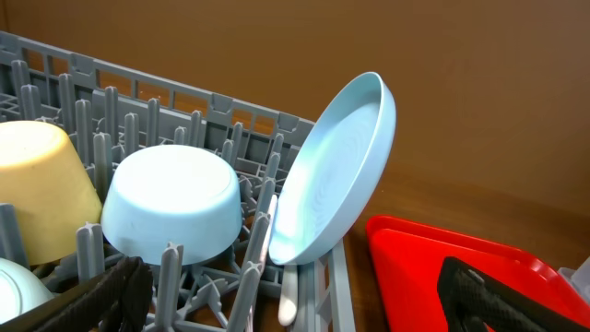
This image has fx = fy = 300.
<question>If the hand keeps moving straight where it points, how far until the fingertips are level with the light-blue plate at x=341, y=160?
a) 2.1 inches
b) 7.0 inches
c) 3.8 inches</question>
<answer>b</answer>
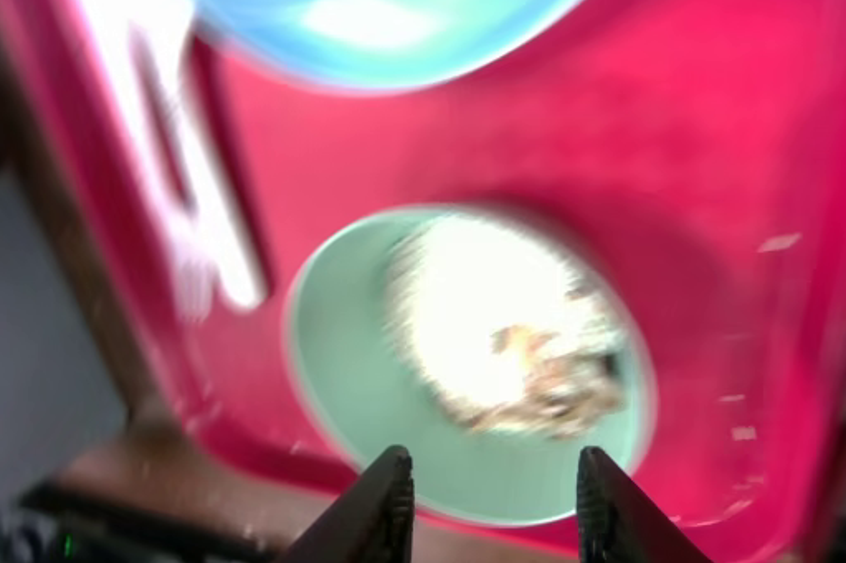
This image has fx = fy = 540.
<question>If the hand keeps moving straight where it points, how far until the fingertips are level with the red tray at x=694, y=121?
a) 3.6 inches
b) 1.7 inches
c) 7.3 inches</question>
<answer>a</answer>
